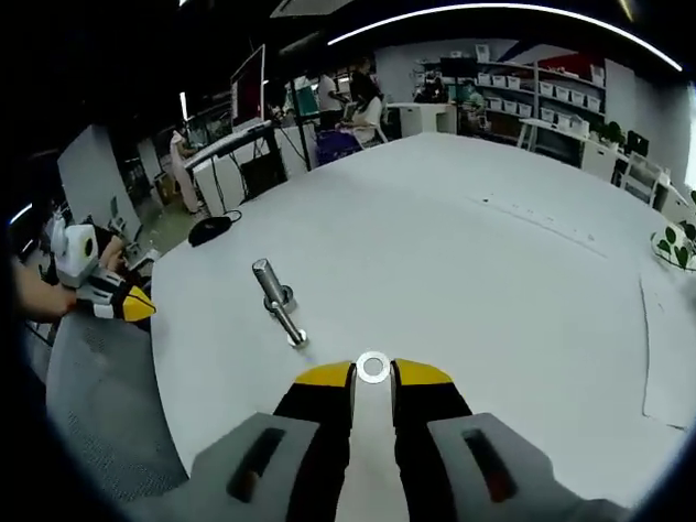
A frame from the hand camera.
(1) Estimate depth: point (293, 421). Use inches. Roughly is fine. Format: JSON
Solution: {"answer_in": 2}
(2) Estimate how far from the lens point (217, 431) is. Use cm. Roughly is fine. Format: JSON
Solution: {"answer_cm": 15}
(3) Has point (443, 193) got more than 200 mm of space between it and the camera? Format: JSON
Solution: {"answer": true}
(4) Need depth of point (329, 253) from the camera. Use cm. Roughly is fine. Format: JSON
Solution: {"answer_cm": 33}
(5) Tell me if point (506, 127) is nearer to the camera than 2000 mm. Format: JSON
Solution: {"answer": false}
